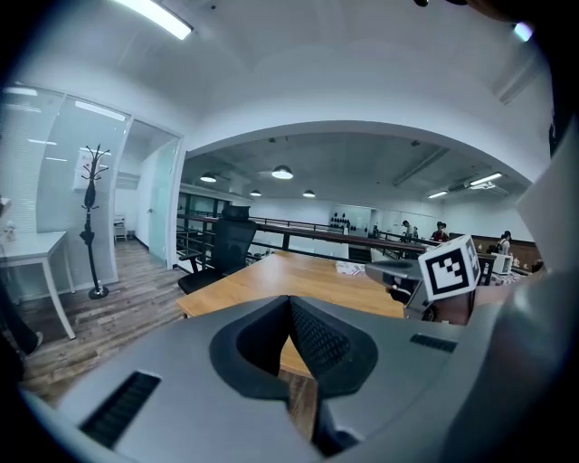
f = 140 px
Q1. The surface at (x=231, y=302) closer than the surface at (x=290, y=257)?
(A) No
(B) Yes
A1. B

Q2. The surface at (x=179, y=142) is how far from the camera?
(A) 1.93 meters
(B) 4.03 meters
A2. A

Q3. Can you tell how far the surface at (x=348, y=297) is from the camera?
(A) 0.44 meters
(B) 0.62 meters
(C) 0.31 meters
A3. B

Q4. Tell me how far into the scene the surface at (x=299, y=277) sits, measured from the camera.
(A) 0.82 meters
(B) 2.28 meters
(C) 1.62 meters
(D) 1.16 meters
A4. A

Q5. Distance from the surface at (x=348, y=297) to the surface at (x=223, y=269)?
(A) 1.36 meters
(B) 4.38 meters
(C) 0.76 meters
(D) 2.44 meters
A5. A

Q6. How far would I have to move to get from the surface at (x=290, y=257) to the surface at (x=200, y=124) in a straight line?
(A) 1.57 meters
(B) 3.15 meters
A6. B

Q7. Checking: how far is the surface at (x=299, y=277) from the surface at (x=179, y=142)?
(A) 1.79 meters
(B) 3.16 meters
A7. B

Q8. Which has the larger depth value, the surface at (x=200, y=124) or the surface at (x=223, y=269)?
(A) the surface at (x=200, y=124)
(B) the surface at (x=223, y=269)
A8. A

